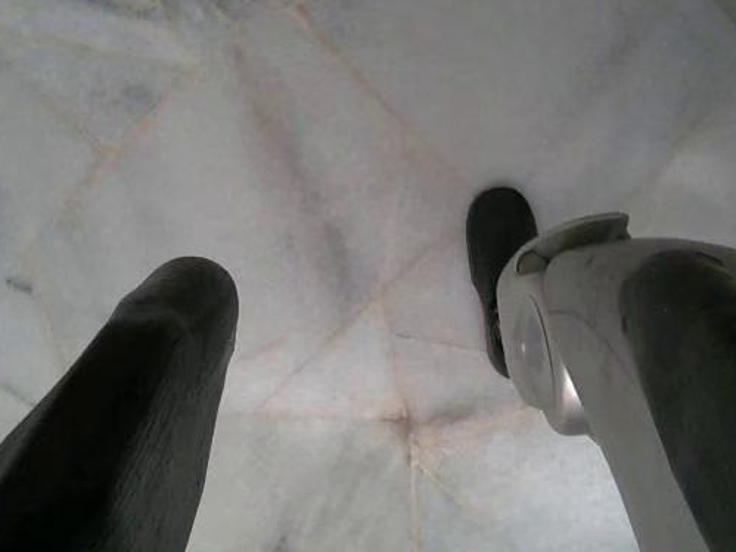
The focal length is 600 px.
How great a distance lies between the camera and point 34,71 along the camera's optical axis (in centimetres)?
60.6

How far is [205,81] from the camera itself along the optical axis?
1.928 ft

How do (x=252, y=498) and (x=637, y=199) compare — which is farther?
(x=252, y=498)

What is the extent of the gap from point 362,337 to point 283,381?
97 mm

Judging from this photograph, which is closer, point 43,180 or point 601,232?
point 601,232

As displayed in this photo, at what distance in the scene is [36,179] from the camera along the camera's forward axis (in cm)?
62.9

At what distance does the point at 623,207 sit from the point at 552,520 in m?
0.330

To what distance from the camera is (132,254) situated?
0.634m

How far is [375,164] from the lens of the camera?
0.585 metres

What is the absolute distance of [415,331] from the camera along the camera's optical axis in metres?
0.612

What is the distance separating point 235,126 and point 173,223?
4.72 inches

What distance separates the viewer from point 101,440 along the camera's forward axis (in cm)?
6.2

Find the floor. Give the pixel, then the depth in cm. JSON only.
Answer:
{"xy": [280, 123], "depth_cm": 58.8}

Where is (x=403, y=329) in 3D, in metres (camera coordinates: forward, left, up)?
(0.613, -0.036, -0.054)

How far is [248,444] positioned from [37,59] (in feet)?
1.477

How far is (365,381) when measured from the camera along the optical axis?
0.628 m

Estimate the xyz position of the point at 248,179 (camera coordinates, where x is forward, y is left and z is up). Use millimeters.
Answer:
(603, 119, 97)

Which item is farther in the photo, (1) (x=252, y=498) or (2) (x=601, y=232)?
(1) (x=252, y=498)
